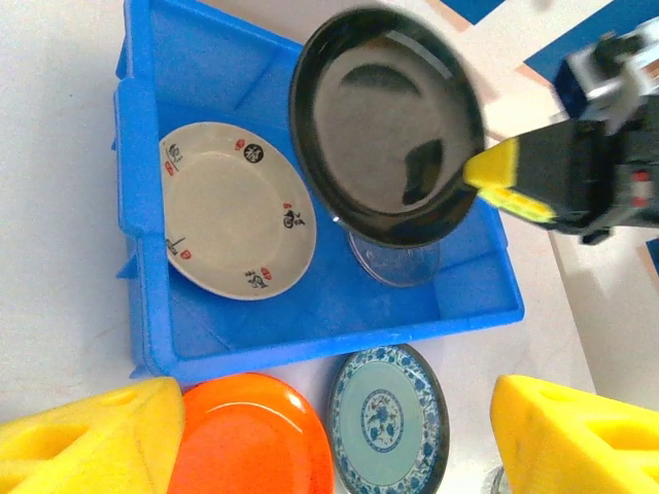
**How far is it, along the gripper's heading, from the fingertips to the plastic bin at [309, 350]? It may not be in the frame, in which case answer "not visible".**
~117 millimetres

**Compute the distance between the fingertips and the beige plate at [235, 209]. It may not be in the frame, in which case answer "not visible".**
~263 millimetres

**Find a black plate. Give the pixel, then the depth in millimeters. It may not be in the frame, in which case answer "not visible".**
[383, 115], 262 millimetres

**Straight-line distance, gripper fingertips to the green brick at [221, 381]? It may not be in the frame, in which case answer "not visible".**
not visible

